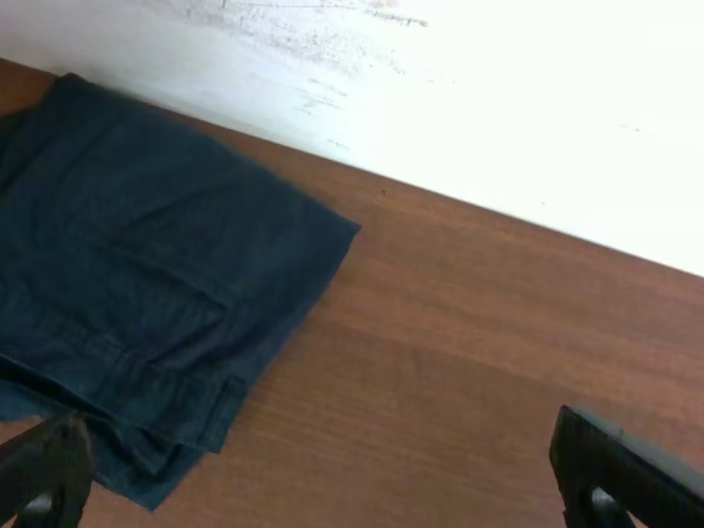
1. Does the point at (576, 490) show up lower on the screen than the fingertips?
Yes
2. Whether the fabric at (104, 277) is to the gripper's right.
No
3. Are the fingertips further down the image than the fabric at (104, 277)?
Yes
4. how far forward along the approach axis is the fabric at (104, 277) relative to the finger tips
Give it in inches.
9.1
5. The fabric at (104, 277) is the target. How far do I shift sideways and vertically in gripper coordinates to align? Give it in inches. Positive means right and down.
(-6.2, 3.4)
